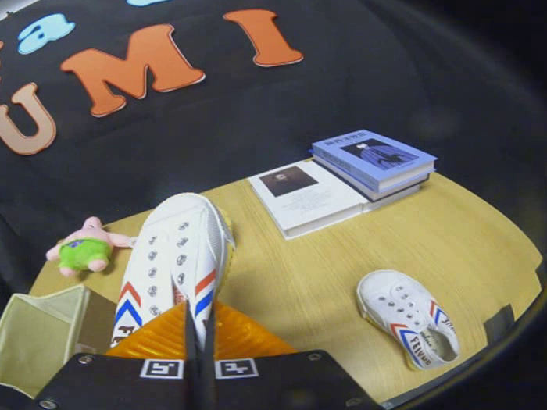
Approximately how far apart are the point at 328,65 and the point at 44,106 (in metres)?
0.86

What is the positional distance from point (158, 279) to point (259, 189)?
479mm

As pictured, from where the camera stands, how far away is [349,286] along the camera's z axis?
353mm

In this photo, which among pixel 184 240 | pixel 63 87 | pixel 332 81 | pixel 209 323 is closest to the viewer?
pixel 209 323

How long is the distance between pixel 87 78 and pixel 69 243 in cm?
51.5

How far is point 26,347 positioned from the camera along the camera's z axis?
185 millimetres

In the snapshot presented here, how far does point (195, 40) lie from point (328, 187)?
543 millimetres

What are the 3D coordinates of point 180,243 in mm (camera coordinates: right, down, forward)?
(-58, 28, 154)

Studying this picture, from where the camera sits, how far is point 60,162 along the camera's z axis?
1.910 ft

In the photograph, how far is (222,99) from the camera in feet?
2.12

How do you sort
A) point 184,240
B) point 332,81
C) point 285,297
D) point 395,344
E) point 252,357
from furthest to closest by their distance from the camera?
point 332,81
point 285,297
point 395,344
point 184,240
point 252,357

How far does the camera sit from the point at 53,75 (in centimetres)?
42.4

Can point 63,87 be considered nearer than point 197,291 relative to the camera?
No

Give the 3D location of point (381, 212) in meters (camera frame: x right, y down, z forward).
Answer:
(0.215, 0.013, 0.472)

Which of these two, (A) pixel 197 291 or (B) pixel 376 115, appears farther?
(B) pixel 376 115

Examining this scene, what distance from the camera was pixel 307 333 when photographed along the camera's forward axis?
0.30 metres

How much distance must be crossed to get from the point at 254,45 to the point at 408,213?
60.1cm

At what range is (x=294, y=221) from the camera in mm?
466

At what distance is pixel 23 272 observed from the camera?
0.64 meters

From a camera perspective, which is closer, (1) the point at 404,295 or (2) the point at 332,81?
(1) the point at 404,295

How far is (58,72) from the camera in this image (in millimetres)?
426

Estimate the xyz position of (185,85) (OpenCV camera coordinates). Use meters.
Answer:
(-0.212, -0.374, 0.590)

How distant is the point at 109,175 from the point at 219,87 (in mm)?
454
